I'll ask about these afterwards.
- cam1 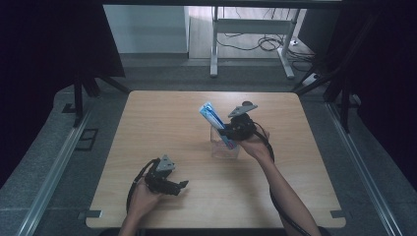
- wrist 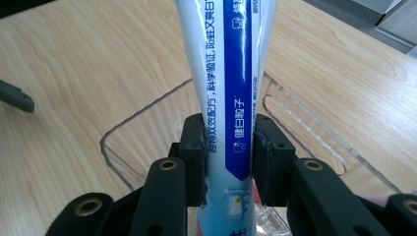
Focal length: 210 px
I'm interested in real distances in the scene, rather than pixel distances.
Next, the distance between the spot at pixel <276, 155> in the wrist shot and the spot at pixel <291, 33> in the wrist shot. 29.1cm
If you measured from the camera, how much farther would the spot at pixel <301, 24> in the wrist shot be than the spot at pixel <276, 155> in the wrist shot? 24.8cm
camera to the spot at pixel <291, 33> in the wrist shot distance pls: 31.0cm
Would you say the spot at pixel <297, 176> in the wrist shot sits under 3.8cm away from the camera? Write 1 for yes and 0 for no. 0
